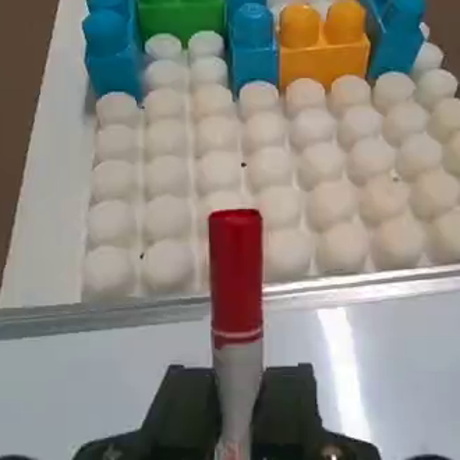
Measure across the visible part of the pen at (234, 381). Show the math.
Physical span ≈ 1.0 cm
Opposite edges: (218, 382), (260, 381)
Span in the image = sqrt((260 - 218)^2 + (382 - 381)^2) = 42 px
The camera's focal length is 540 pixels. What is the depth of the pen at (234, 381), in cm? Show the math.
Depth = focal length * physical span / span in the image = 540 * 1.0 / 42 = 12.9 cm
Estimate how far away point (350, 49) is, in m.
0.363
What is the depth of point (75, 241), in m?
0.313
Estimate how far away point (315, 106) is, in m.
0.360
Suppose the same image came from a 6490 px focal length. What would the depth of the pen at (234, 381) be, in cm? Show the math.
Depth = focal length * physical span / span in the image = 6490 * 1.0 / 42 = 154.5 cm
